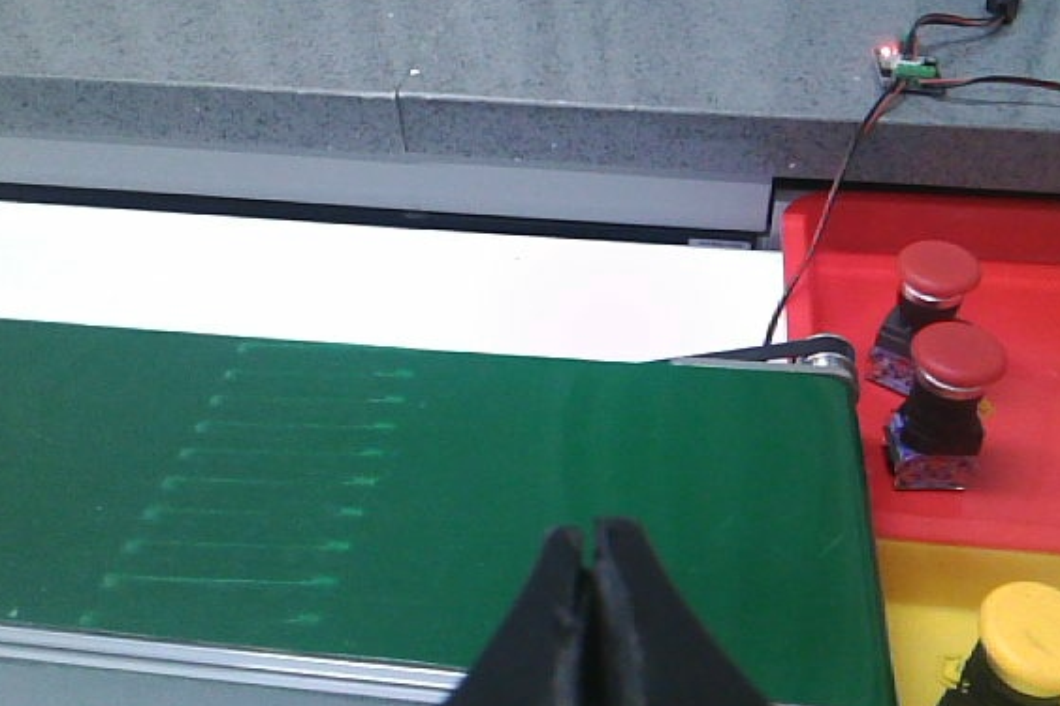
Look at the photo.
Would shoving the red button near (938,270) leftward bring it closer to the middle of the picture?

yes

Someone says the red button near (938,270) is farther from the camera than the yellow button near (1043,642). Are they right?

yes

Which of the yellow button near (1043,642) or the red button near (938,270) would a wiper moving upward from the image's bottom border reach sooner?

the yellow button

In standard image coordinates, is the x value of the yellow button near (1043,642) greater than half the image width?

yes

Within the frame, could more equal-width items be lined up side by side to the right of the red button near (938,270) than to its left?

no

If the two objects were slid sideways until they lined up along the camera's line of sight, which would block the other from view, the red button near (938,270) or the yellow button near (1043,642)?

the yellow button

